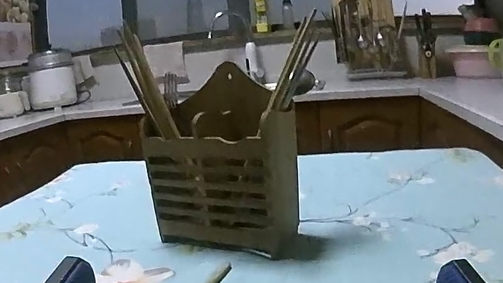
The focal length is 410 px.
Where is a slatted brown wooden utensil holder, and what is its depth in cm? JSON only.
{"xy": [222, 182], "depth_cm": 38.5}
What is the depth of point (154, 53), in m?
2.038
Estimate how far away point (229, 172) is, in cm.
37.8
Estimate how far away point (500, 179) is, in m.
0.504
